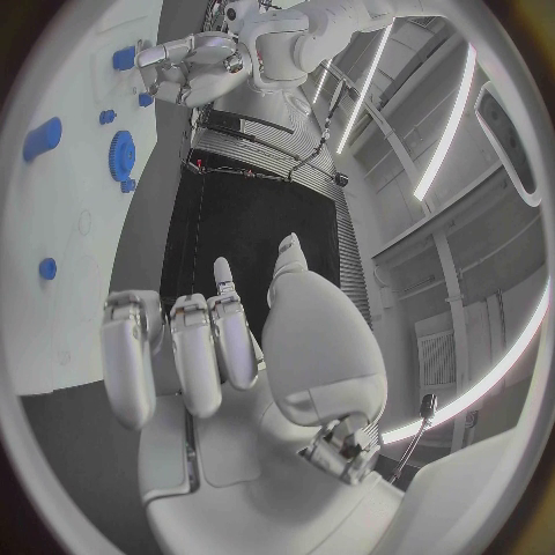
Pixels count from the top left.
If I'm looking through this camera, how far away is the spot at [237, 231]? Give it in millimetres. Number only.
949
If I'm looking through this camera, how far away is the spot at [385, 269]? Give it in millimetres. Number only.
2026
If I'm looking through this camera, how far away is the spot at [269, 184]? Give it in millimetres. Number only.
1111
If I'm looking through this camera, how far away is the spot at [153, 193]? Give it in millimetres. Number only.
308
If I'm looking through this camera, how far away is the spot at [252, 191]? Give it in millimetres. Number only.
1036
